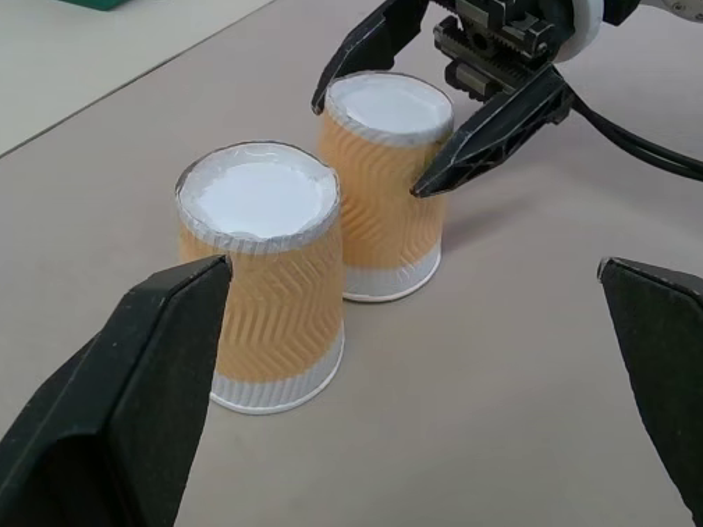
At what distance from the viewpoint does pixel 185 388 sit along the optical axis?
80 mm

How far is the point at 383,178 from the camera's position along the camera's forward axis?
0.215 meters

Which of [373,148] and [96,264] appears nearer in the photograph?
[373,148]

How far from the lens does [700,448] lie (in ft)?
0.241

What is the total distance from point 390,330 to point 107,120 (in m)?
0.220

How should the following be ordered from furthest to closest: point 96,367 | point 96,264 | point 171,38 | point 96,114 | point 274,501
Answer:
point 171,38, point 96,114, point 96,264, point 274,501, point 96,367

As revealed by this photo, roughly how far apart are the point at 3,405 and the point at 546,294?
23.1 centimetres

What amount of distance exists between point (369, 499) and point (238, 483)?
46 mm

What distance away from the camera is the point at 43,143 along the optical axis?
0.312 metres

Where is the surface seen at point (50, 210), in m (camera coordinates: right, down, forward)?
(-0.149, -0.027, 0.277)

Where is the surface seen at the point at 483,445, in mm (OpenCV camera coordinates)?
(50, 68, 208)

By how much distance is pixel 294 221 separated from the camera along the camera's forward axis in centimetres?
17.4

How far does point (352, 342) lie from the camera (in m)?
0.237

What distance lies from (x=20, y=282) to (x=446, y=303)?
19.0cm

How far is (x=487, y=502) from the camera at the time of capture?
19.3cm

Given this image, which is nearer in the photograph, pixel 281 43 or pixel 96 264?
pixel 96 264

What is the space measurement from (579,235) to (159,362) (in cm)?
26.6

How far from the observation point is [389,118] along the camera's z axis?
0.688 feet

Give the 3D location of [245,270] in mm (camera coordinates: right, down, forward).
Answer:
(-32, 2, 172)

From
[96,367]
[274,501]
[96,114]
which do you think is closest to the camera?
[96,367]

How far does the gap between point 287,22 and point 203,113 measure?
0.473 ft

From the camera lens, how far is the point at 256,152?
0.633ft

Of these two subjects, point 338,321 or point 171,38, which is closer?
point 338,321
